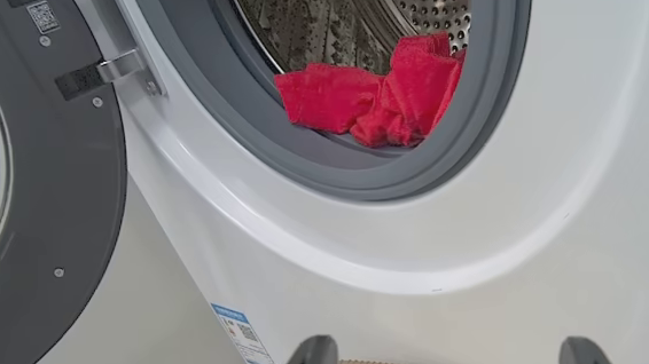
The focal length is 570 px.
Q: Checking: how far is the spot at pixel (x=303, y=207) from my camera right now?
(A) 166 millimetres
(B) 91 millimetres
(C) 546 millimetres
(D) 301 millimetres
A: C
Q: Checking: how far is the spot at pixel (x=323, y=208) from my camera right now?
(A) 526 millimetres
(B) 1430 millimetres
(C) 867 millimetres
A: A
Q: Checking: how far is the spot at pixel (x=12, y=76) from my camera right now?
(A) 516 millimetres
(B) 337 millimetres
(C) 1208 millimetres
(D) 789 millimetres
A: A
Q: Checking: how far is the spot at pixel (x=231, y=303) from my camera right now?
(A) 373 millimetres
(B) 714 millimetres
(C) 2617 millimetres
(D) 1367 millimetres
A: B
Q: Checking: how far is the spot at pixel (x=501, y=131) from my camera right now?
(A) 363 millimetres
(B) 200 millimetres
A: A
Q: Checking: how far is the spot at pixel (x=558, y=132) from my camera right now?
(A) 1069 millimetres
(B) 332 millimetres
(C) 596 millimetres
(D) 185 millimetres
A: B
